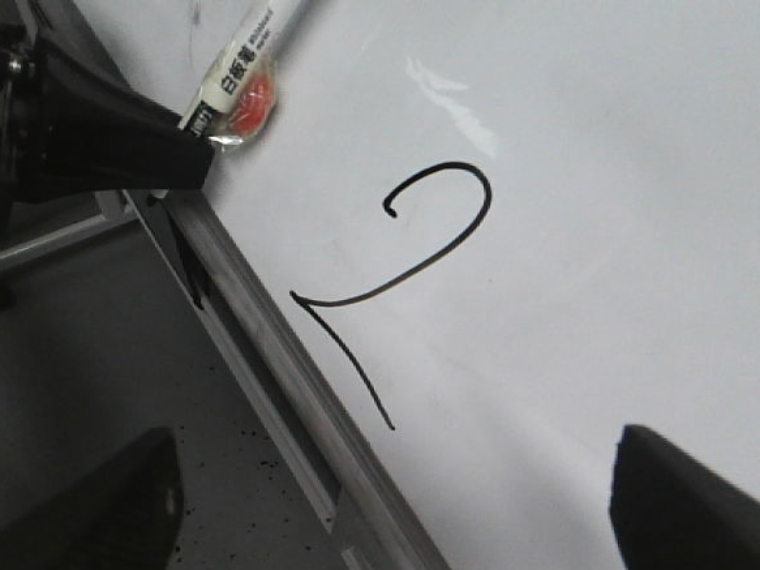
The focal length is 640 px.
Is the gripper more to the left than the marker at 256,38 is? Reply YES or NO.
NO.
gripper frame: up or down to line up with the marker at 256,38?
Move up.
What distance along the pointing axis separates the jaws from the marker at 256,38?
Looks like 7.8 inches.
